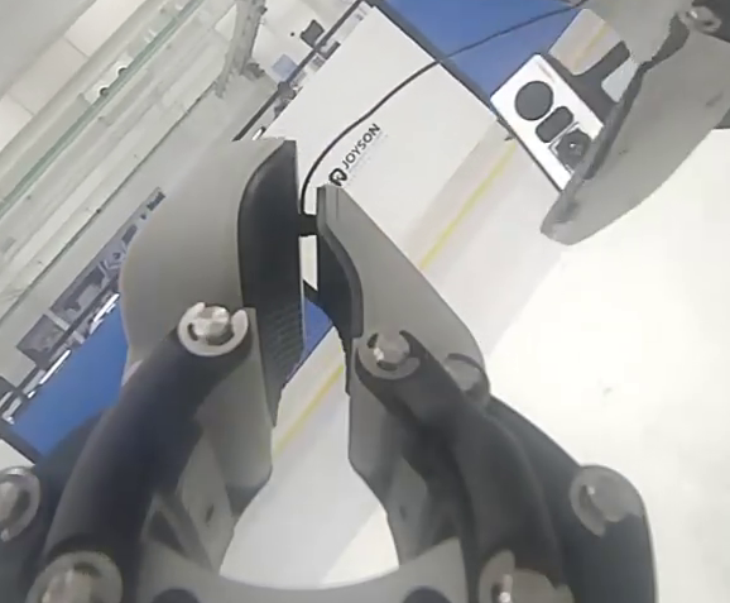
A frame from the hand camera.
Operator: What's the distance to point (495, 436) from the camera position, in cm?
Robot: 8.2 centimeters
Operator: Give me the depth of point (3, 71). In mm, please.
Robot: 4586 millimeters
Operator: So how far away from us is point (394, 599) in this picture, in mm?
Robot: 67 millimeters
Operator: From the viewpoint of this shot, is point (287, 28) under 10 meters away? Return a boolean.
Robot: true
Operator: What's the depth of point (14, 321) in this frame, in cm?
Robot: 500.6 centimeters
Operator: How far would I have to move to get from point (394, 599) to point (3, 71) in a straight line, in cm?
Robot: 577.6 centimeters
